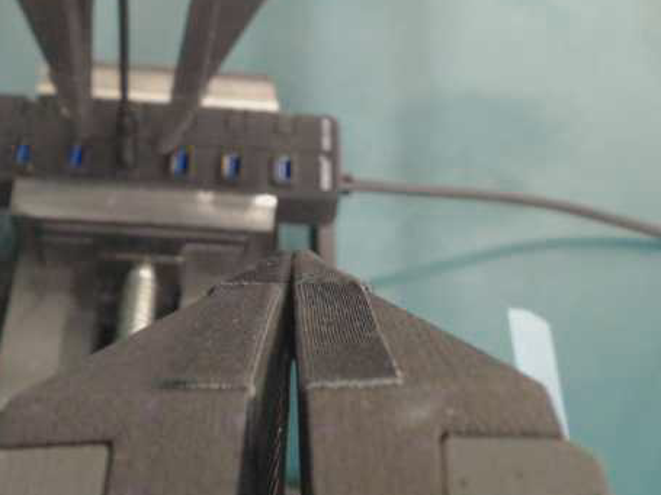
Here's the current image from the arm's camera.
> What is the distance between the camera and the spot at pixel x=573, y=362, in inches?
16 inches
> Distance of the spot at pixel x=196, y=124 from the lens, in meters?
0.37 meters
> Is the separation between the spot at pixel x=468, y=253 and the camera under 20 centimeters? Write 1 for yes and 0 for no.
0
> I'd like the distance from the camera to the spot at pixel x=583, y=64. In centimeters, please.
50 centimeters
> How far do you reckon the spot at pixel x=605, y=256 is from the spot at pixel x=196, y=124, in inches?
8 inches
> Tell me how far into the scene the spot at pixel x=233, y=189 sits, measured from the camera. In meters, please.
0.36 meters
